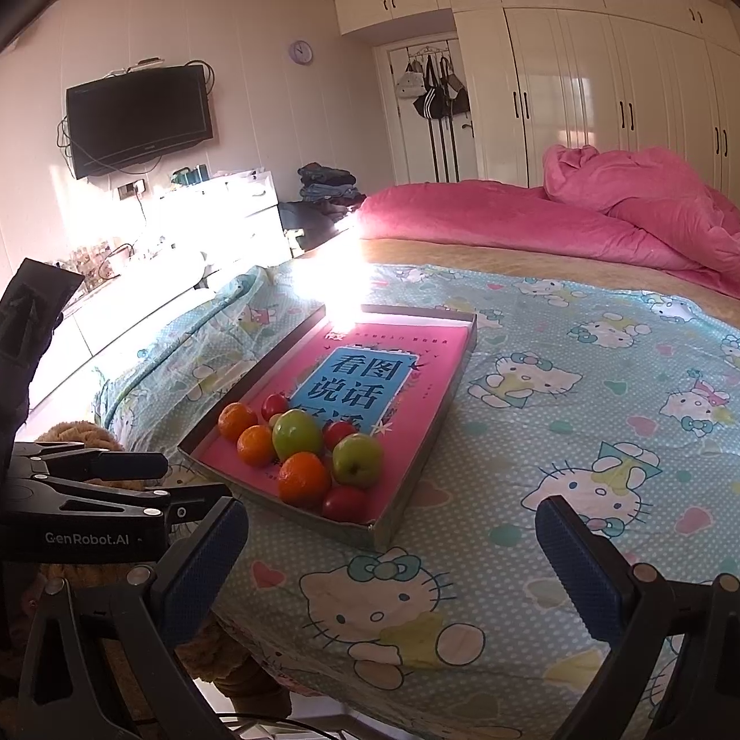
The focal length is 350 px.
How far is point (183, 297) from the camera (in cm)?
116.6
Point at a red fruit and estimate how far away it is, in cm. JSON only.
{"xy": [345, 502], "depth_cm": 23.6}
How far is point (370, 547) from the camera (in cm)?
23.2
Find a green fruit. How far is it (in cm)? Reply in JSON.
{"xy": [295, 432], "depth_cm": 27.3}
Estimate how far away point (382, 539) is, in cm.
23.0
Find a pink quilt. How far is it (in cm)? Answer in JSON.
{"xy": [642, 209], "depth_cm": 58.8}
